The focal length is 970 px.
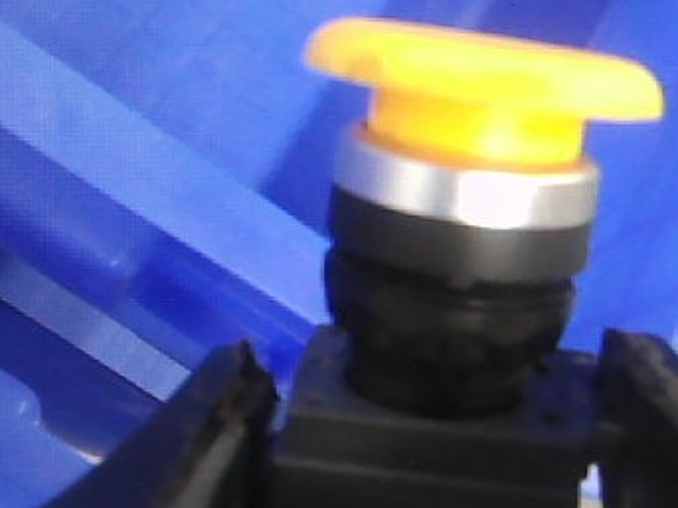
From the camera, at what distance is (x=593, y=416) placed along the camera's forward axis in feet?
0.355

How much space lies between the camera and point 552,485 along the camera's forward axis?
0.105m

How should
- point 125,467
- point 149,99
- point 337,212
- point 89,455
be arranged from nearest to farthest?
point 125,467
point 337,212
point 89,455
point 149,99

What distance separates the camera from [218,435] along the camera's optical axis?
0.094m

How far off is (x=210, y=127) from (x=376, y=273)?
23.2 centimetres

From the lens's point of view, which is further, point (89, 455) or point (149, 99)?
point (149, 99)

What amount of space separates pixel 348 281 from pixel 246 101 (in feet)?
0.773

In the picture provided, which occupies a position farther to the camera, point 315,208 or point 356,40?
point 315,208

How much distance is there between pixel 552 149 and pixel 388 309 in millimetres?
25

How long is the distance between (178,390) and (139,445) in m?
0.012

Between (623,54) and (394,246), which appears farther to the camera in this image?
(623,54)

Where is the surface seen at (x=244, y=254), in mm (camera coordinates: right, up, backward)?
(-16, 0, -168)

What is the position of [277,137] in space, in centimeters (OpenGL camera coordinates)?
(-2.1, 4.0, -33.5)

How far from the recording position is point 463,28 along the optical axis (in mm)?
368

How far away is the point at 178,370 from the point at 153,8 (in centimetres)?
12.4

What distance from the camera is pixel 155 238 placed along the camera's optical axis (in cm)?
17.3

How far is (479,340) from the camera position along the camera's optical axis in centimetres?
10.5

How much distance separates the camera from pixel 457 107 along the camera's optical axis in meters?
0.103

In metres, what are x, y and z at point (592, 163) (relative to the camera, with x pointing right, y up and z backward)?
(0.029, 0.010, -0.108)

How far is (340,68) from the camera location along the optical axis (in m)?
0.106

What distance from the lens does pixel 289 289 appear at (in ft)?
0.555

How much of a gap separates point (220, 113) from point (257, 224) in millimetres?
170

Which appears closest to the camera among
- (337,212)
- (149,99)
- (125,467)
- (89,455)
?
(125,467)
